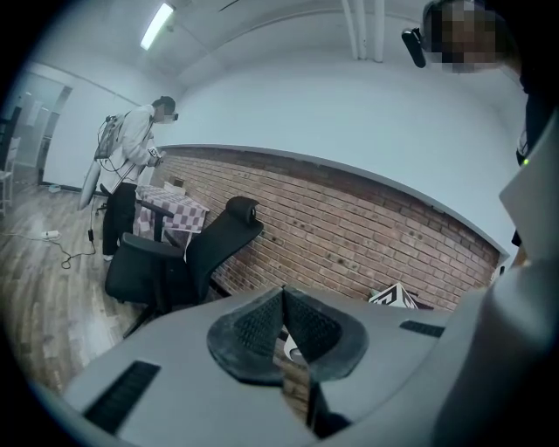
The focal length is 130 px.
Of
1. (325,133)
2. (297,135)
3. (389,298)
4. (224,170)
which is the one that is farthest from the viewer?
(224,170)

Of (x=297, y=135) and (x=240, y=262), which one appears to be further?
(x=240, y=262)

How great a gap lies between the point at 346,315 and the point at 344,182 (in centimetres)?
95.8

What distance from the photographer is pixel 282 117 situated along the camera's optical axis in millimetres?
926

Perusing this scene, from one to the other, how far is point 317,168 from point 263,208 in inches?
20.84

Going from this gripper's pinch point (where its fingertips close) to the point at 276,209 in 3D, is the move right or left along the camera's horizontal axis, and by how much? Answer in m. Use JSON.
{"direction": "left", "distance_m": 0.040}

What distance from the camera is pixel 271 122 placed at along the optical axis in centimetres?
96.4

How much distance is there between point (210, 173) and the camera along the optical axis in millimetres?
1383

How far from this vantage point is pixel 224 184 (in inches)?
50.16

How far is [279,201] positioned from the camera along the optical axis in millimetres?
1027

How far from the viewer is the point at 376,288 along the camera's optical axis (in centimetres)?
71.4

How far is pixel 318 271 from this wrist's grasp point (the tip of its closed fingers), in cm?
86.0

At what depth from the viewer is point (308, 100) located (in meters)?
0.850

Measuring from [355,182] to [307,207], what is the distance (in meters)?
0.386

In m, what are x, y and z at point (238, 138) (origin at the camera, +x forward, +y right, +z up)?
(1.088, -0.396, 0.773)

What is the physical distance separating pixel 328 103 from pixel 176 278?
1.596m

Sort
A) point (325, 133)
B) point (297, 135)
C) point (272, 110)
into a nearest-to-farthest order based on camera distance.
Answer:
point (325, 133), point (297, 135), point (272, 110)

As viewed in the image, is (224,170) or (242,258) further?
(224,170)

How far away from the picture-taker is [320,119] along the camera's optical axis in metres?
0.806

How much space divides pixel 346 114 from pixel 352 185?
52.4 cm

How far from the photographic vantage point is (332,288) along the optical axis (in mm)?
824

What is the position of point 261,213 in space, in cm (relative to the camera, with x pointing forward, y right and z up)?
(107.8, -15.6, 6.3)

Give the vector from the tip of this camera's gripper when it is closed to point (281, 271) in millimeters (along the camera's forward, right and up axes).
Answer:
(862, 1, -329)

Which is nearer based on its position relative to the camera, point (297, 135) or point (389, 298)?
point (389, 298)

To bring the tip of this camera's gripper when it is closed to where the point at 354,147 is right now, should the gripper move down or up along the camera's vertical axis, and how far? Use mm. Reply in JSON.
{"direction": "up", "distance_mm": 526}

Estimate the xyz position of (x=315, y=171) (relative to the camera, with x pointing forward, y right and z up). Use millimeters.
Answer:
(938, 263, 371)

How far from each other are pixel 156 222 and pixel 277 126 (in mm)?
1166
